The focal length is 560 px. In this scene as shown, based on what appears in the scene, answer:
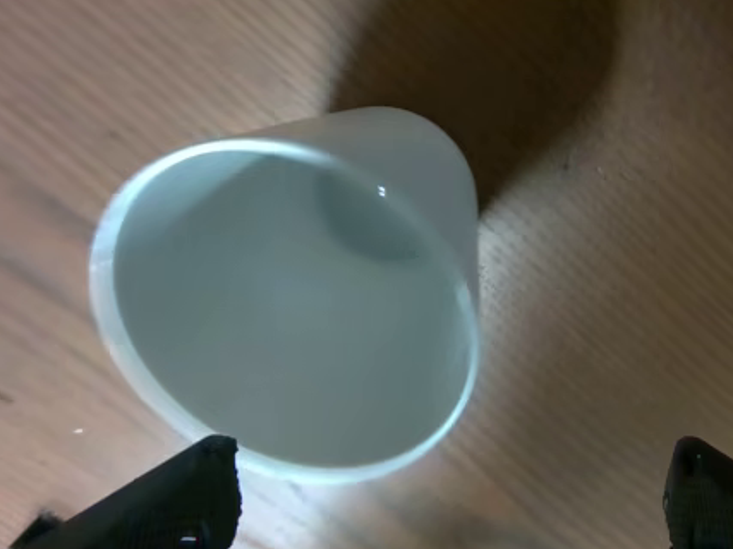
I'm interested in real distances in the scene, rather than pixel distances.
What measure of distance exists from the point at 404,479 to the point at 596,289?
121 mm

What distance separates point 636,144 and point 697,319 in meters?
0.06

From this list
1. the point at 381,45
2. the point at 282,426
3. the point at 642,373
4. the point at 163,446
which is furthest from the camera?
the point at 163,446

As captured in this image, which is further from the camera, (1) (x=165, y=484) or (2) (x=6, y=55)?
(2) (x=6, y=55)

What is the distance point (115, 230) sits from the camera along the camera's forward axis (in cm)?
11.6

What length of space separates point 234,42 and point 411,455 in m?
0.13

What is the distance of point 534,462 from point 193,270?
0.15 metres

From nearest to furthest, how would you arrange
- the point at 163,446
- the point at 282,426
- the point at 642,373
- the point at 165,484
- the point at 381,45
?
the point at 165,484 → the point at 282,426 → the point at 381,45 → the point at 642,373 → the point at 163,446

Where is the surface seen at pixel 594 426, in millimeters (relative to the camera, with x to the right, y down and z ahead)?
(86, 57, 200)

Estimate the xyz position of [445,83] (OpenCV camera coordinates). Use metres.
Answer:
(0.023, -0.056, 0.160)

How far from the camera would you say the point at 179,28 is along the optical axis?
0.18 meters

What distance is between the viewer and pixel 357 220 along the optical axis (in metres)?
0.18

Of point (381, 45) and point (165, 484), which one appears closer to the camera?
point (165, 484)

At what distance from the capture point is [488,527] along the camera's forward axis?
239mm

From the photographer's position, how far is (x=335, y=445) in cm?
13.0

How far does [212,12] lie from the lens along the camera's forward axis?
0.17 m

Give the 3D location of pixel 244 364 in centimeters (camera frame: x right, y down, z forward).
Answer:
(-3.0, 2.2, 14.4)

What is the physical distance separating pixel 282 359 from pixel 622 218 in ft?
0.35

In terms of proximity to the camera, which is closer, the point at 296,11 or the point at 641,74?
the point at 641,74

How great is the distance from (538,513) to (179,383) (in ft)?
0.55

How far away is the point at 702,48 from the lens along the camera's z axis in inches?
5.33

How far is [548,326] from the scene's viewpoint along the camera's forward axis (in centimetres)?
18.6

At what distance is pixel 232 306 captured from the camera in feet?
0.49
